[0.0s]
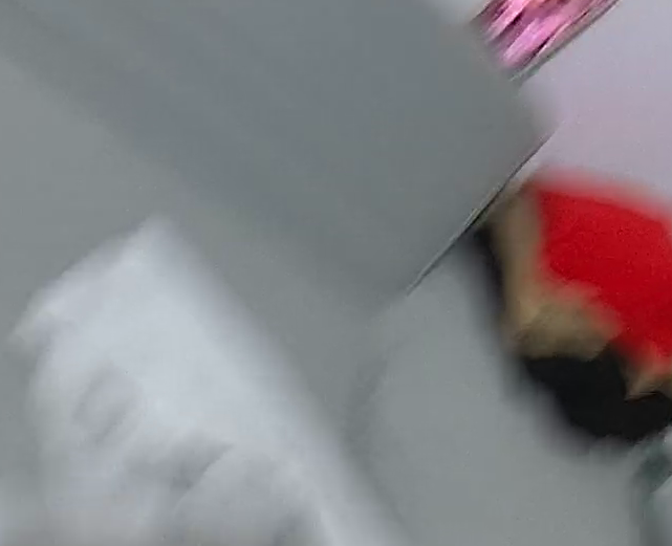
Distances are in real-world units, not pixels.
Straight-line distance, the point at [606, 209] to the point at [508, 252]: 0.125 m.
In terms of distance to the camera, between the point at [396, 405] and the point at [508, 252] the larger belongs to the point at [508, 252].
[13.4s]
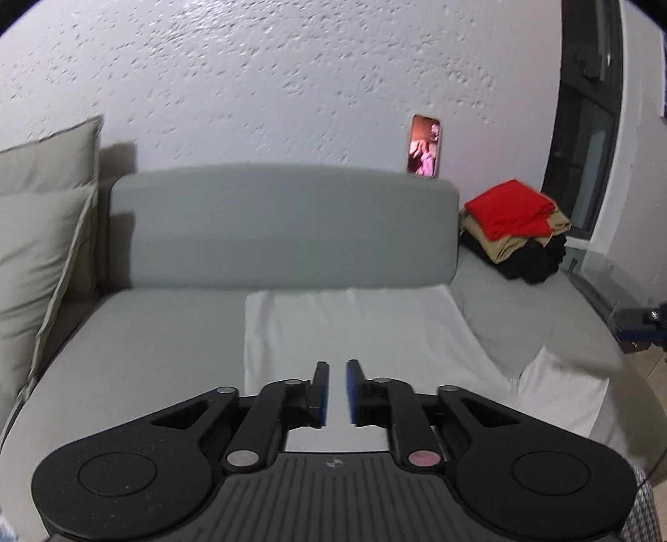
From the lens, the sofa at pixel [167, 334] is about 0.486 m away.
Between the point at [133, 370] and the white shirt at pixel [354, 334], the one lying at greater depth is the white shirt at pixel [354, 334].
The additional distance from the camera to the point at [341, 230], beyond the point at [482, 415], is 0.559 m.
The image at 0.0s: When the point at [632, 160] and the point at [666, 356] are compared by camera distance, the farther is the point at [632, 160].
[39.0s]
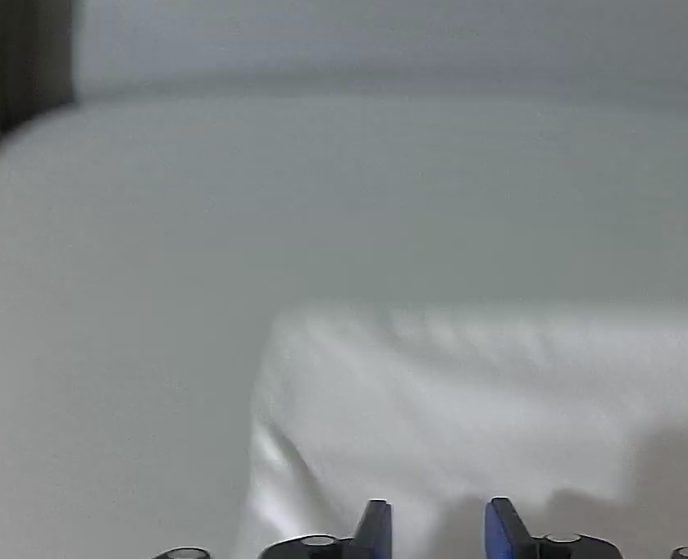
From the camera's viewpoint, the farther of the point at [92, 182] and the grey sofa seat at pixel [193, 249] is the point at [92, 182].
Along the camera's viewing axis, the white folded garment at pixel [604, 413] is 0.227 m out.
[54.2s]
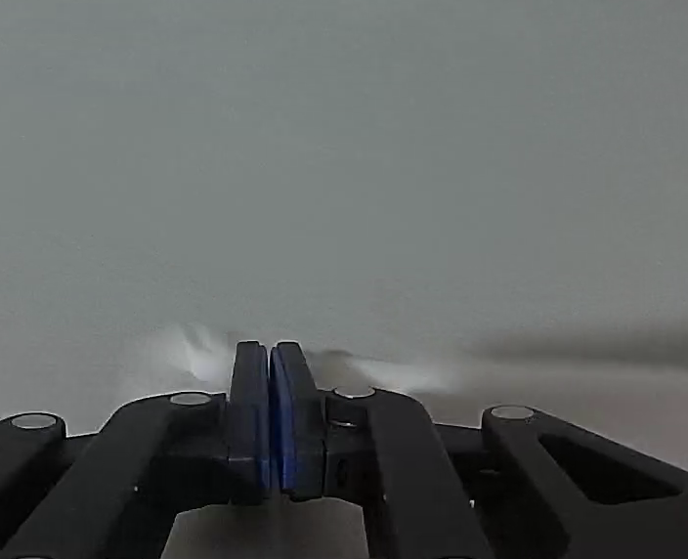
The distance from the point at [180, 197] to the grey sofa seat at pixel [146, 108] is 0.043 m.
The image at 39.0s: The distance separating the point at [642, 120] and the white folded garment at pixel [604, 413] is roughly 0.324 m.
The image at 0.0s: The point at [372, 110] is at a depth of 0.662 m.
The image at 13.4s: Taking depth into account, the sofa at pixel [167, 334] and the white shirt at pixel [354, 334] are 0.331 m apart.
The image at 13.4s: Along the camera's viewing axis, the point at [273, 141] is 0.662 m out.
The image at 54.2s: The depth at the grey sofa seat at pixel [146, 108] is 0.220 m.
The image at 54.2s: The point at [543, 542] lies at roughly 0.076 m from the camera.
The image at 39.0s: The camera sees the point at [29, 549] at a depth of 0.220 m.
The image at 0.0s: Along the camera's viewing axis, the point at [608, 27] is 0.743 m out.
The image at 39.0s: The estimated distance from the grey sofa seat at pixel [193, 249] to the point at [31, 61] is 0.450 m.
